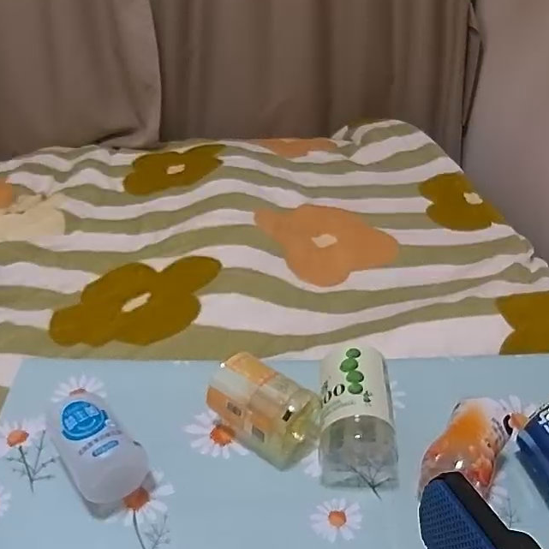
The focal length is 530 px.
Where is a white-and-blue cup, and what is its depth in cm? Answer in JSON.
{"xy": [96, 451], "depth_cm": 37.7}
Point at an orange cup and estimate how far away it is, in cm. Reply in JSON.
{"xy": [465, 451], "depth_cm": 35.4}
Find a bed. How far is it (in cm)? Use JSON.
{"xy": [204, 242], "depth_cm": 100.0}
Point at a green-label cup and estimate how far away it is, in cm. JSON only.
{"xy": [358, 417], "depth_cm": 38.9}
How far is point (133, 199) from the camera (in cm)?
124.3
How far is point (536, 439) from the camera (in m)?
0.374
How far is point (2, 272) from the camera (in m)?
1.020
